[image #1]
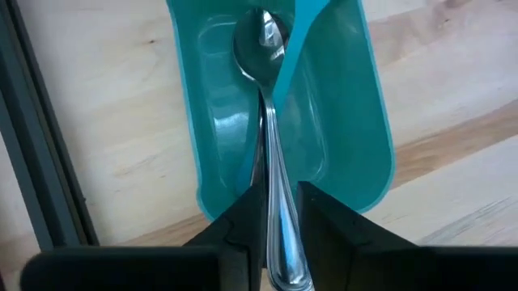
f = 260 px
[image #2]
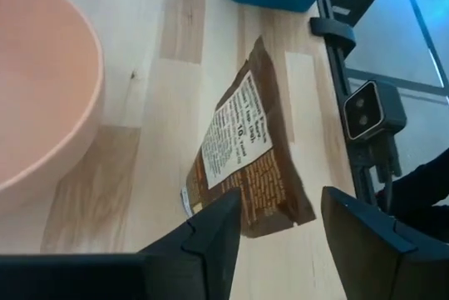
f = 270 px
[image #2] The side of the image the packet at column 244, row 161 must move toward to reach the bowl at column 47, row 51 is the left.
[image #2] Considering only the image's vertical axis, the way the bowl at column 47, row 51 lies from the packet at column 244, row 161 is up.
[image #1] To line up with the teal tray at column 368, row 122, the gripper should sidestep right.
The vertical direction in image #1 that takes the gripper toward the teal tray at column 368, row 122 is up.
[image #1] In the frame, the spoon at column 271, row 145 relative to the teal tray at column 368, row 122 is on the left.
